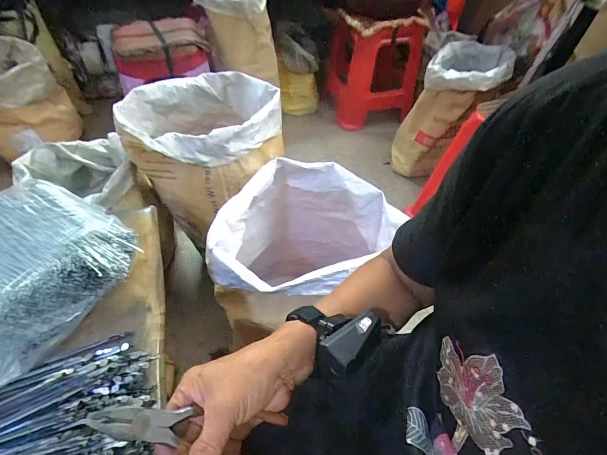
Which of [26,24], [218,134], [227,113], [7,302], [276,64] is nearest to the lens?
[7,302]

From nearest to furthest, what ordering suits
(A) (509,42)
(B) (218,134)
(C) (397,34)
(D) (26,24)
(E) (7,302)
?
1. (E) (7,302)
2. (B) (218,134)
3. (D) (26,24)
4. (A) (509,42)
5. (C) (397,34)

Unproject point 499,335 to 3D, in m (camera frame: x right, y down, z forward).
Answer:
(0.158, 0.087, 0.272)

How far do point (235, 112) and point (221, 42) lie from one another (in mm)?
642

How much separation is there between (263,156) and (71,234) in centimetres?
50.2

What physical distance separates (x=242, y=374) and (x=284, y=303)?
41.7 centimetres

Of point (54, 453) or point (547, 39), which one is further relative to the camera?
point (547, 39)

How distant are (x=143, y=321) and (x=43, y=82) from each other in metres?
1.322

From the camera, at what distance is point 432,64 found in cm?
148.7

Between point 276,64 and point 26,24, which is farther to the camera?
point 276,64

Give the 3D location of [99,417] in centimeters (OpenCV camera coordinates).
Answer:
(-14.4, 13.4, 23.8)

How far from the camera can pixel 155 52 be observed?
113.1cm

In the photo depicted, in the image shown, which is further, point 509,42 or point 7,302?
point 509,42

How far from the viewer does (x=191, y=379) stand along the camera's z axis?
10.92 inches

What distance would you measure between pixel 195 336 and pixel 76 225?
0.690 meters

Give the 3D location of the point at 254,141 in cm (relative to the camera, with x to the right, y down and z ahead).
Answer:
(-11.7, -20.3, 79.9)

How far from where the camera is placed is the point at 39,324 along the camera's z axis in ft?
1.216

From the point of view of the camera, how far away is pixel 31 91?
1236 millimetres

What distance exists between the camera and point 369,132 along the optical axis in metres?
2.094

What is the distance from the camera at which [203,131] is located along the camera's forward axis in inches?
41.56

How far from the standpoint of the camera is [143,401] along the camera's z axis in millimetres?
344

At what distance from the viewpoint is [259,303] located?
26.74 inches

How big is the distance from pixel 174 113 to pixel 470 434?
96.3cm
